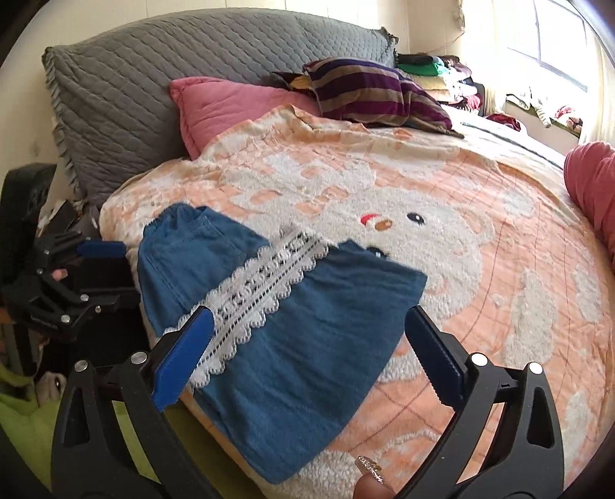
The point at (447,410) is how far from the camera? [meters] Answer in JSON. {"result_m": 0.136}
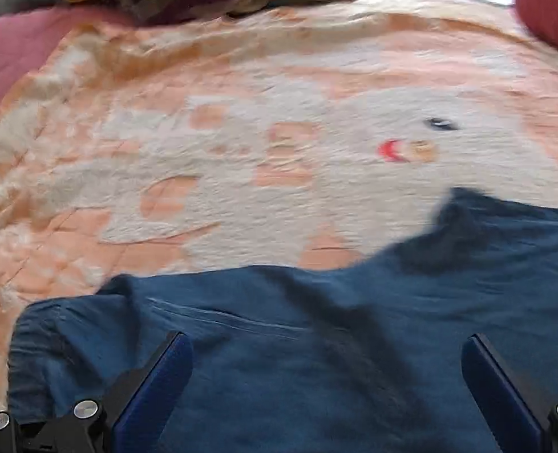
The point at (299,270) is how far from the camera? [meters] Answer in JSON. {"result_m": 0.192}
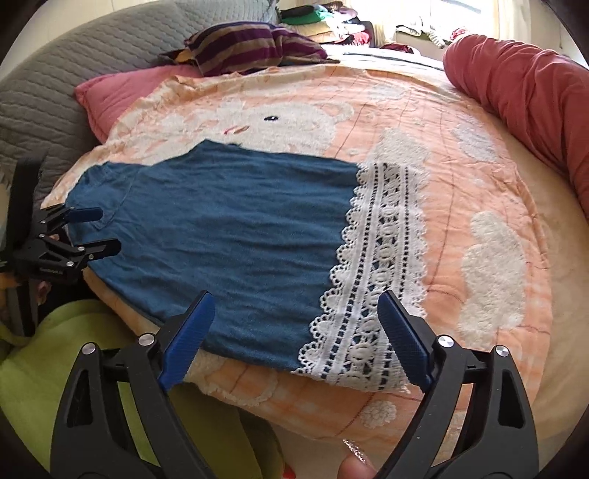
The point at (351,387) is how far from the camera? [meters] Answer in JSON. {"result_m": 0.098}
